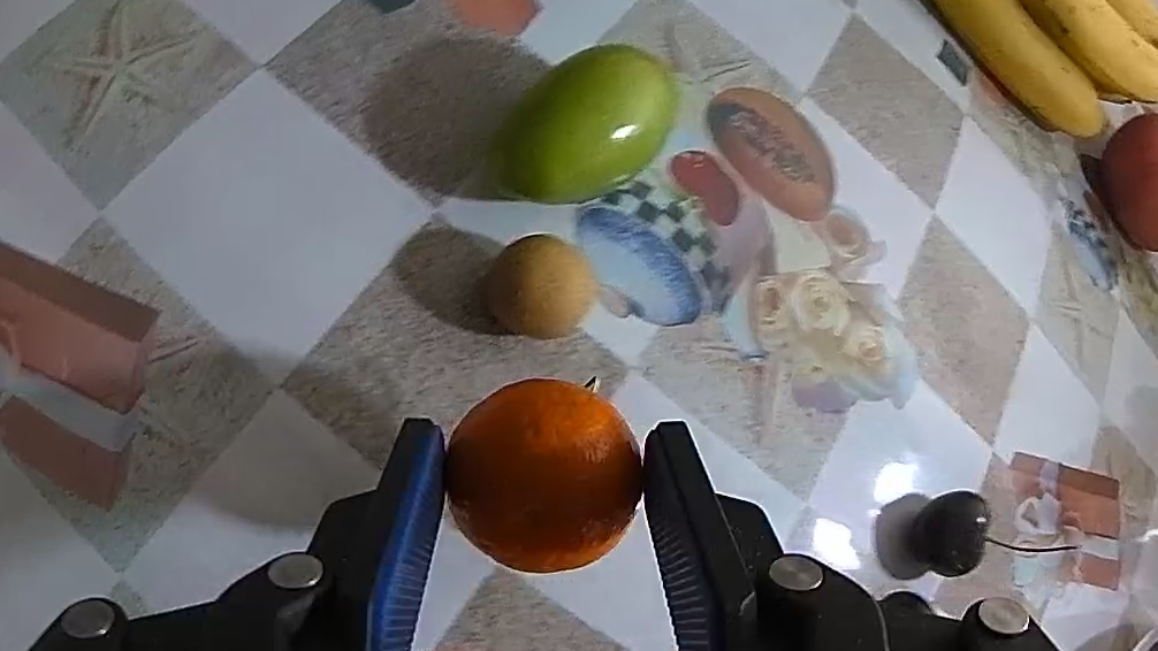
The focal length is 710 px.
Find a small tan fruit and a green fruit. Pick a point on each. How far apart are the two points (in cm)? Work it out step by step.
Small tan fruit: at (542, 285), depth ≈ 16.2 cm
Green fruit: at (588, 124), depth ≈ 16.8 cm
Gap across the image ≈ 4.0 cm
Depth gap = 16.8 - 16.2 = 0.6 cm
Total distance = sqrt(gap across the image^2 + depth gap^2) = sqrt(4.0^2 + 0.6^2) = 4.0 cm
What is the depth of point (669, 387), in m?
0.18
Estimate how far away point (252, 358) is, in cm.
15.7
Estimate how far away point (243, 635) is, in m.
0.06
